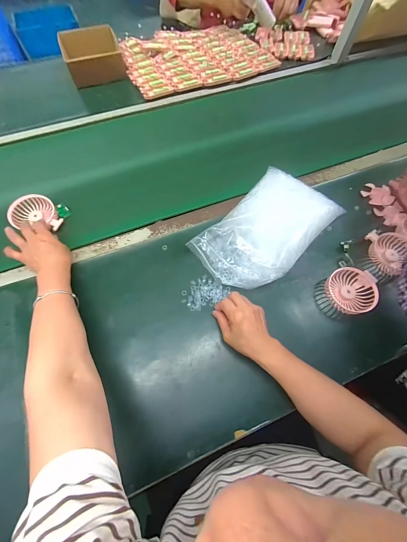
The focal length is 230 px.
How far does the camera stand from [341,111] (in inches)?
30.61

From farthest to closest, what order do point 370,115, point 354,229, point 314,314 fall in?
point 370,115 → point 354,229 → point 314,314

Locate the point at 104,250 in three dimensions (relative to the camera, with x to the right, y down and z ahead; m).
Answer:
(-0.211, -0.043, 0.488)

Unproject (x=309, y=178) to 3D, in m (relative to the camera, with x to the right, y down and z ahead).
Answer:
(0.272, -0.238, 0.591)

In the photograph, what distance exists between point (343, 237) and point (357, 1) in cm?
81.0

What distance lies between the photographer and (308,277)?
1.558ft

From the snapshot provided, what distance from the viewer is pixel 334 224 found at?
531mm

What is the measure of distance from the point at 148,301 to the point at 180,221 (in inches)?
7.68

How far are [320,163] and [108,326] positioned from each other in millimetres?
662

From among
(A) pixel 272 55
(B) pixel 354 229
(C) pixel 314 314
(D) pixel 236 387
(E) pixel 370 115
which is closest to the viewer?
(D) pixel 236 387

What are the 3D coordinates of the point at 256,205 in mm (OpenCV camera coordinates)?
(113, -139, 490)

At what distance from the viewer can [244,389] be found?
39.1cm

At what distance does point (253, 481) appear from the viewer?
0.873 feet

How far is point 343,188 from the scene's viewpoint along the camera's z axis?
1.890ft

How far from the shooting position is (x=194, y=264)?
1.548ft

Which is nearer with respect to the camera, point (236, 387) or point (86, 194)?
point (236, 387)

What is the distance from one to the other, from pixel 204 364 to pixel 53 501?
0.832 ft

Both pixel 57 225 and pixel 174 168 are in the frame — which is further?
pixel 174 168

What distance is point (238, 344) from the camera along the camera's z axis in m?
0.370

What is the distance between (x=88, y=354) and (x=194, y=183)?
47.8 cm

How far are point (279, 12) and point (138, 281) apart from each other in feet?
4.020

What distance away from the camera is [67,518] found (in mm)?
171
